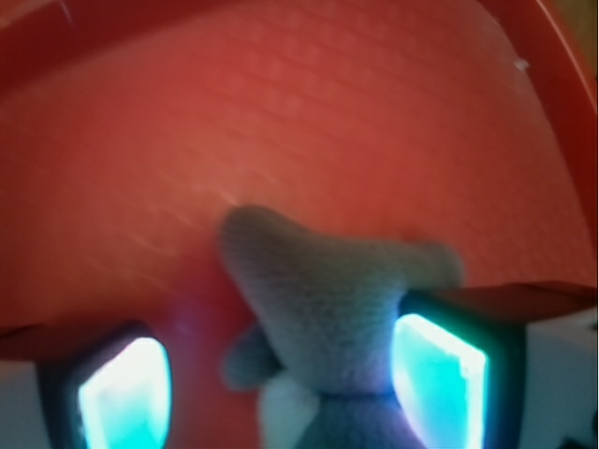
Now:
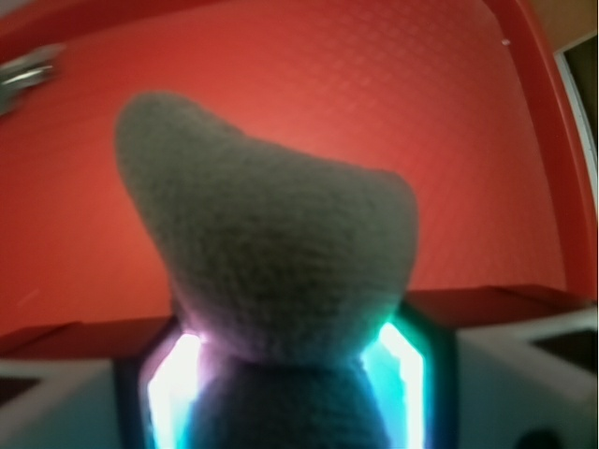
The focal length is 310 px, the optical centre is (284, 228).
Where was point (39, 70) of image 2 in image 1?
out of view
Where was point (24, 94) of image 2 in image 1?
out of view
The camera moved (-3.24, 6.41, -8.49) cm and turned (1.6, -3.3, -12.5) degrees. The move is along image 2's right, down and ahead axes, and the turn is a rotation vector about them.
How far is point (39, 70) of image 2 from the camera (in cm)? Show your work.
In image 1: out of view, so can't triangulate
Depth by eye ≈ 14.1 cm
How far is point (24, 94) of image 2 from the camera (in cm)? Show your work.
In image 1: out of view, so can't triangulate
Depth by eye ≈ 14.1 cm
